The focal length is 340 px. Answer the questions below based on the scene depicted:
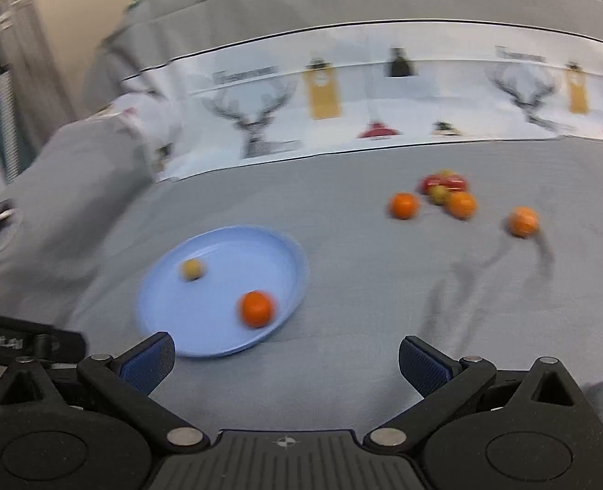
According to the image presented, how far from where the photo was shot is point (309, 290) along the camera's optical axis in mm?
378

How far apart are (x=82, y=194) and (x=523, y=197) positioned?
64.9 centimetres

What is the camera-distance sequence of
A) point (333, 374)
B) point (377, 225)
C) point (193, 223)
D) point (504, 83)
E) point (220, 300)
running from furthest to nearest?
point (504, 83) > point (193, 223) > point (377, 225) > point (220, 300) > point (333, 374)

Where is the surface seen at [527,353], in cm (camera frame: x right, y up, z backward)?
(21.1, -9.8, -26.0)

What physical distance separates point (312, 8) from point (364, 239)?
0.51 metres

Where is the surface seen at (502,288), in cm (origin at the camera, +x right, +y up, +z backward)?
(21.4, -4.4, -32.1)

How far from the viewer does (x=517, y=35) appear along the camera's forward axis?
1.760 feet

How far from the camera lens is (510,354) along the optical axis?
0.26m

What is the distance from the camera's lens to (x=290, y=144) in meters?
0.67

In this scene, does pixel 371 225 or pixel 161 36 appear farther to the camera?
pixel 161 36

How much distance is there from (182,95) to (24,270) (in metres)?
0.51

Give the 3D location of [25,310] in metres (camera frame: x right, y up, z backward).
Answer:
(-0.330, -0.076, -0.310)

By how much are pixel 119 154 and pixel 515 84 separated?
81.0 centimetres

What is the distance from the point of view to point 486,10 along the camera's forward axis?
528 mm

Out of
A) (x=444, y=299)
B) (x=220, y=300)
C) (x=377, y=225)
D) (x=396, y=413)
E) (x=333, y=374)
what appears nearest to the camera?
(x=396, y=413)

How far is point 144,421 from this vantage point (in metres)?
0.06

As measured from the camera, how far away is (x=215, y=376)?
1.016ft

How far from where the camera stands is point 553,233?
365mm

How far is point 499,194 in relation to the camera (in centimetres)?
44.5

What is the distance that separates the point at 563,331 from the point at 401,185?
0.32 m

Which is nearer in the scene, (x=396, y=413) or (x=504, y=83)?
(x=396, y=413)

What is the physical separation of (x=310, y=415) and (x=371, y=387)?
0.188ft

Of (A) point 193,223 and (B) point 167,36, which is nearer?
(A) point 193,223
